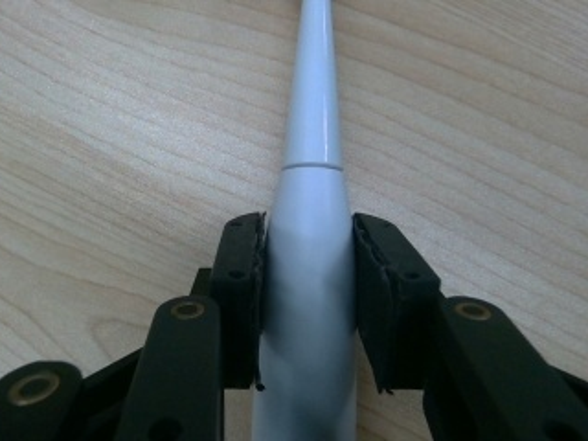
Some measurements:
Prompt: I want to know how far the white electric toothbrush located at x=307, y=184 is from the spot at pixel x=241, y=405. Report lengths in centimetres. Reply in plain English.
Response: Somewhere around 5.4 cm.

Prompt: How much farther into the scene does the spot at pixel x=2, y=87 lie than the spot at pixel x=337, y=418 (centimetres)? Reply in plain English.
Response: Approximately 3.6 cm.

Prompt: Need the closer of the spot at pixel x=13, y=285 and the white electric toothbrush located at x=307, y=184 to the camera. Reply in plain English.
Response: The white electric toothbrush located at x=307, y=184 is closest.

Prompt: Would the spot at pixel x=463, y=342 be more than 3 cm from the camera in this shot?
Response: yes

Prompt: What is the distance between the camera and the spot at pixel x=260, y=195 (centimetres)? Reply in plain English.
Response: Around 11.5 cm.

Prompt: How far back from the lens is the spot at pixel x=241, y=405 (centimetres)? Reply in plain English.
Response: Roughly 9.3 cm.

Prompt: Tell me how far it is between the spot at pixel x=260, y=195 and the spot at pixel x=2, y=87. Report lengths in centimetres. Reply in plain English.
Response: It comes to 8.6 cm.

